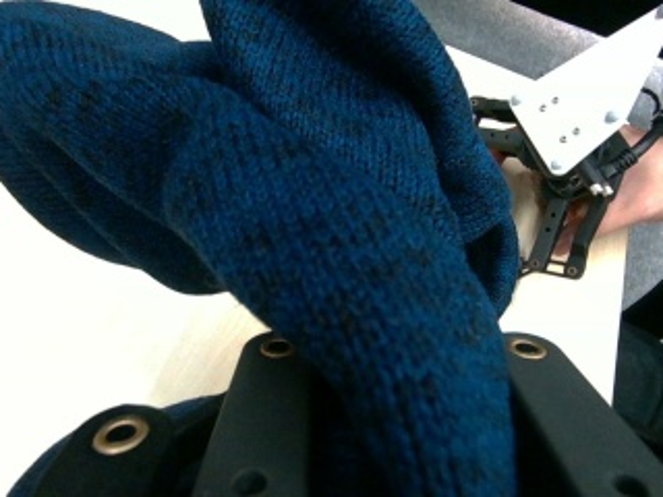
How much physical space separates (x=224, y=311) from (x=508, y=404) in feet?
0.831

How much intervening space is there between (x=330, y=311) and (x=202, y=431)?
31 mm

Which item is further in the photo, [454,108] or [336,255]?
[454,108]

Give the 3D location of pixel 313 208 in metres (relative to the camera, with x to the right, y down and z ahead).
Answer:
(-0.003, -0.006, 0.066)

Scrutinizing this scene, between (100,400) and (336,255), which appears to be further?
(100,400)

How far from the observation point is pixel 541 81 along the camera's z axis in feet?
0.802

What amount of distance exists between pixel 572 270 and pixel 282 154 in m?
0.268

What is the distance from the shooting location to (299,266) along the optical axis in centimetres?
6.4

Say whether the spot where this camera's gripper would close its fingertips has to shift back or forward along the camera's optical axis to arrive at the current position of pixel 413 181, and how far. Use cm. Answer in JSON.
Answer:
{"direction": "back", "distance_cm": 3.5}

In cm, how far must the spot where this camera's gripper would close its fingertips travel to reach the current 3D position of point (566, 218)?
23.3

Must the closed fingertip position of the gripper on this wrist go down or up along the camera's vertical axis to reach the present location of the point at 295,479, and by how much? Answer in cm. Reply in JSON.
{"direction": "down", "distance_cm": 1.9}

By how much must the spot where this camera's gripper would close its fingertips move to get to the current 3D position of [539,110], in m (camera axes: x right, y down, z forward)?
(0.105, -0.084, 0.134)

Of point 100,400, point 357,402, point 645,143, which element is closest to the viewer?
point 357,402

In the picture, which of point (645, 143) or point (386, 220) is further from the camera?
point (645, 143)

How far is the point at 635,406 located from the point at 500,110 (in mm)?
305

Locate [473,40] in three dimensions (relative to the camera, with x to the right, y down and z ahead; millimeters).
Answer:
(431, -634, 1359)

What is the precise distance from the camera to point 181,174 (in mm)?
73

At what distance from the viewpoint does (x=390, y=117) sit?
8.3 centimetres

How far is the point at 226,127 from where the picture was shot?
0.240 ft

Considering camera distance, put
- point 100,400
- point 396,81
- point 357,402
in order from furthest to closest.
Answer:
point 100,400
point 396,81
point 357,402

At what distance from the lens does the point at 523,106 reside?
0.820ft

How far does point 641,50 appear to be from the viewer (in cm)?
21.6

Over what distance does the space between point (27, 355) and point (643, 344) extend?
1.735ft

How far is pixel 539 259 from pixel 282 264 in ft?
0.879

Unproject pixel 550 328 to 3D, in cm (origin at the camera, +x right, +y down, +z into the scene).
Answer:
(16.0, 5.8, 32.6)

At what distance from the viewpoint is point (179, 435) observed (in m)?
0.067

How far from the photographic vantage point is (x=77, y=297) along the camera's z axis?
0.291m
